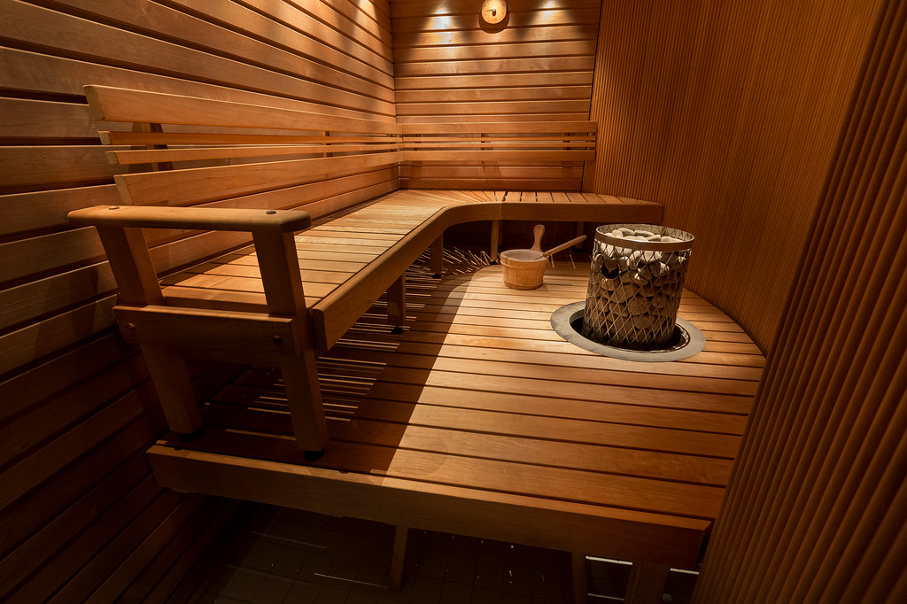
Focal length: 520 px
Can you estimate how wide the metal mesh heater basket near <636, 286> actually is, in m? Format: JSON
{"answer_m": 0.382}

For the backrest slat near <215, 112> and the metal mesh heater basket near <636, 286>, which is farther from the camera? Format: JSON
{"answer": "metal mesh heater basket"}

